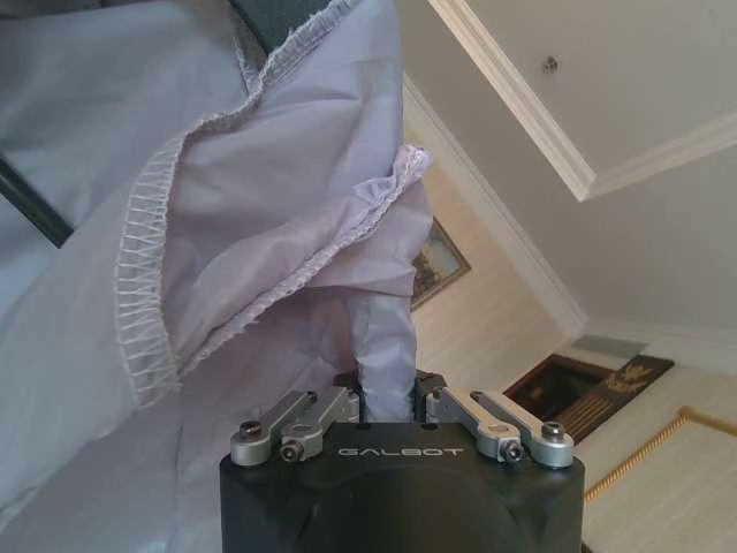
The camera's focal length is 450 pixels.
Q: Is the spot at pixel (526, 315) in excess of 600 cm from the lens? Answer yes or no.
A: No.
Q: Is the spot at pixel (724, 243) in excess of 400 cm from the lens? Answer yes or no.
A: No.
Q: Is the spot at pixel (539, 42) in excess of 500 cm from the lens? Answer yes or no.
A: No.
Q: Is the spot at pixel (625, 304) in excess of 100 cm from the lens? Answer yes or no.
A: Yes.
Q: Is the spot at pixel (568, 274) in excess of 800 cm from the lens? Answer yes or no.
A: No.
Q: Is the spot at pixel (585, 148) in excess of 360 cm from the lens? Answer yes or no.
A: No.
